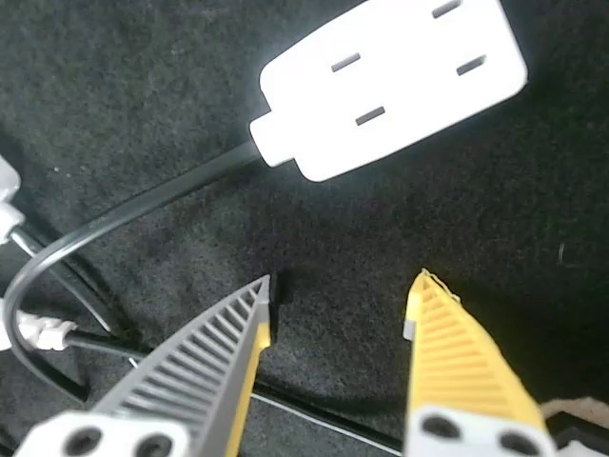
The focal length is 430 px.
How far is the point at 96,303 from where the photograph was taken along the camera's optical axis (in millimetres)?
138

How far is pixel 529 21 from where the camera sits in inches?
3.94

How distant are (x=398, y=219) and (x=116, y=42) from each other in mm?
90

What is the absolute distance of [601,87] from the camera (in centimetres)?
10.1

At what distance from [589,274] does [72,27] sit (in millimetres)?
152

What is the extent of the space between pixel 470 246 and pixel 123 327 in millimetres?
109

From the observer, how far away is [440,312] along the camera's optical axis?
0.338 feet

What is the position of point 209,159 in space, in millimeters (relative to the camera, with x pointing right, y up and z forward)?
(-24, 18, 122)

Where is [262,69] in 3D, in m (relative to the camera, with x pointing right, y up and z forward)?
(-0.008, 0.040, 0.113)

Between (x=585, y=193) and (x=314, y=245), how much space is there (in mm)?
70

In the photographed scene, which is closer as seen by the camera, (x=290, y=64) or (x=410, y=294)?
(x=290, y=64)

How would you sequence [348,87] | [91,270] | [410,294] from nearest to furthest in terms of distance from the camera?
[348,87]
[410,294]
[91,270]

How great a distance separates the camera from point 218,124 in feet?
0.39

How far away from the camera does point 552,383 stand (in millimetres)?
122

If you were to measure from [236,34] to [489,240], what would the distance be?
8.5cm

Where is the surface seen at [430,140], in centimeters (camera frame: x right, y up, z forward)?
(3.5, 2.1, 11.1)

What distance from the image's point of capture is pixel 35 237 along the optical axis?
13.4cm

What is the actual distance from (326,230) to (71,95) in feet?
0.27

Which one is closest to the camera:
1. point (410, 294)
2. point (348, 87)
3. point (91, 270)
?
point (348, 87)

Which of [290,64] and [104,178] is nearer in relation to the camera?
[290,64]

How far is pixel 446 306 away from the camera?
10.4 centimetres

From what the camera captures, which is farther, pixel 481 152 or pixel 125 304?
pixel 125 304

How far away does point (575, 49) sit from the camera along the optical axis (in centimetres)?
10.0
